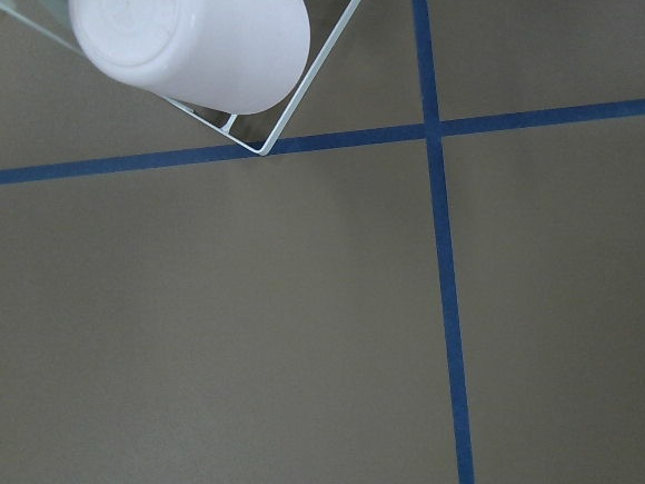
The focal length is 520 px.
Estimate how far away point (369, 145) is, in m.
0.337
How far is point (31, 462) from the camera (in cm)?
35.8
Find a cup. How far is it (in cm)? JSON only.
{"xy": [198, 27], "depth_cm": 18.4}
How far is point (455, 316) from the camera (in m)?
0.335
